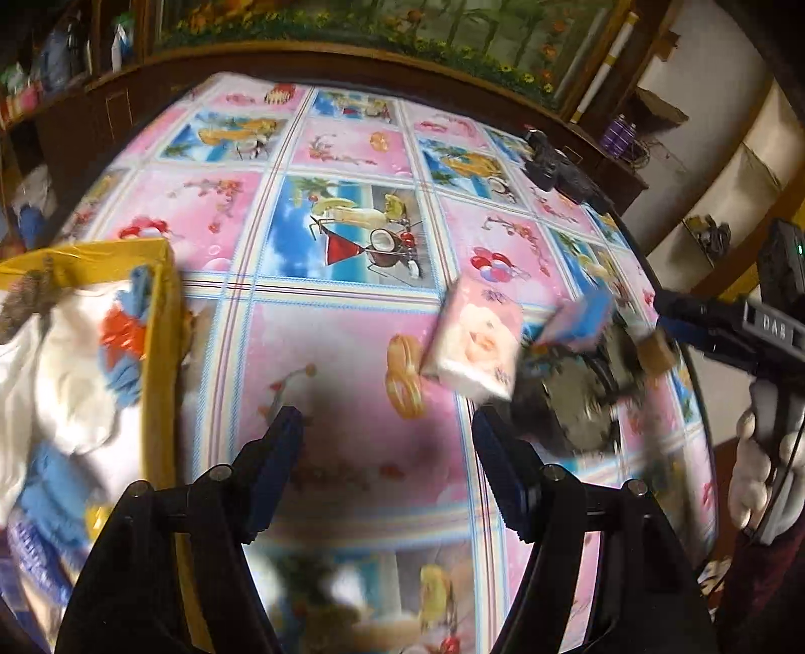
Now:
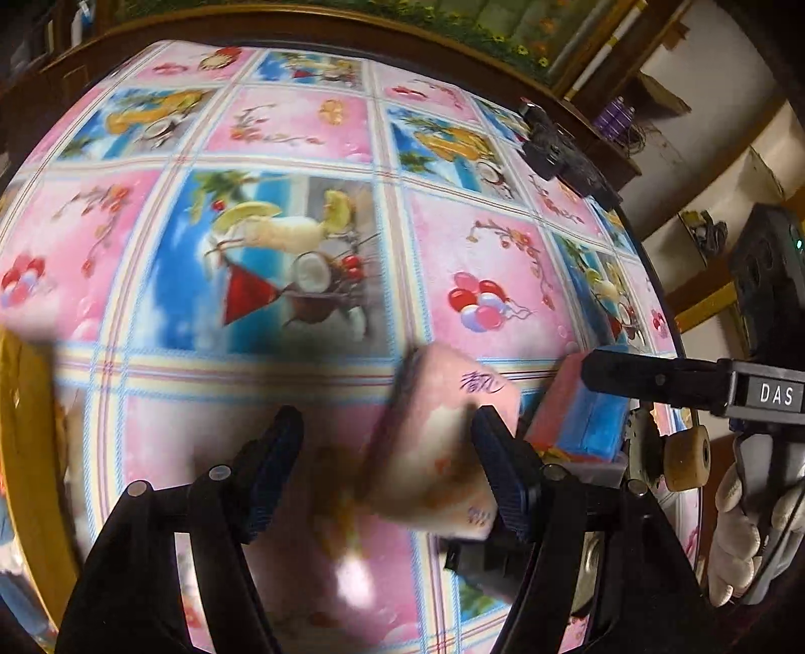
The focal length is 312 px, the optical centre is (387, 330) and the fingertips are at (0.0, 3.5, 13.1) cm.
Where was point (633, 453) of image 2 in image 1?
[611, 350]
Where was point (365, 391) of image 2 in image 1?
[421, 306]
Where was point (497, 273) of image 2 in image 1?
[505, 249]
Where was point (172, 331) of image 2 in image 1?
[290, 266]
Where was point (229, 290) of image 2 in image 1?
[328, 246]
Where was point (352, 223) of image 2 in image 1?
[404, 214]
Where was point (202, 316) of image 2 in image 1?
[312, 259]
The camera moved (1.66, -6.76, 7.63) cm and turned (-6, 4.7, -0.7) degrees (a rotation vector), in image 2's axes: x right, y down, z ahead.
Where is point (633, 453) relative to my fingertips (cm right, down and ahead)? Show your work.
Match in image 1: (611, 350)
Lens distortion: too large to triangulate
Depth ≈ 11.3 cm
Right of the camera ≈ 12.7 cm
Down from the camera ≈ 6.3 cm
Offset = (right, down, depth) - fingertips = (12.7, 6.3, 11.3) - (0.0, 3.5, 13.1) = (12.7, 2.8, -1.8) cm
Between the fingers? no
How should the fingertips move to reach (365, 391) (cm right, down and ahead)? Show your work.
Match in image 1: (421, 306)
Lens distortion: small
With the camera's turn undone = (421, 306) rotated by (6, -4.7, 0.7) degrees = (396, 273)
Disparity in y = 273 - 391 = -118 px
Pixels from centre = 273 - 330 = -57 px
Depth = (focal length × move down - pixels from centre × move ahead) / disparity = (312 × (-6.76) - (-57) × 7.63) / (-118) = (-2109.12 - (-434.91)) / (-118) = -1674.21 / (-118) = 14.2 cm
Right of the camera = (x - centre x) × depth / focal length = (365 - 387) × 14.2 / 312 = -1.0 cm
Down from the camera = (y - centre y) × depth / focal length = (391 - 330) × 14.2 / 312 = 2.8 cm
Offset = (right, down, depth) - fingertips = (-1.0, 2.8, 14.2) - (0.0, 3.5, 13.1) = (-1.0, -0.7, 1.1) cm
Between the fingers? maybe
